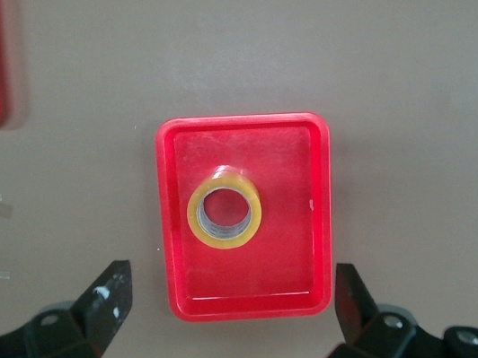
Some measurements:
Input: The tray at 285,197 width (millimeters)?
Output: Looks like 270 mm.
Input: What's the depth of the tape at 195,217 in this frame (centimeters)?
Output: 51.6 cm or so.
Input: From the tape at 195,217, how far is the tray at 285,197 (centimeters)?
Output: Roughly 15.0 cm.
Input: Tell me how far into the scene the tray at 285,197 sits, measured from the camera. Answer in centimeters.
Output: Maybe 57.3 cm.
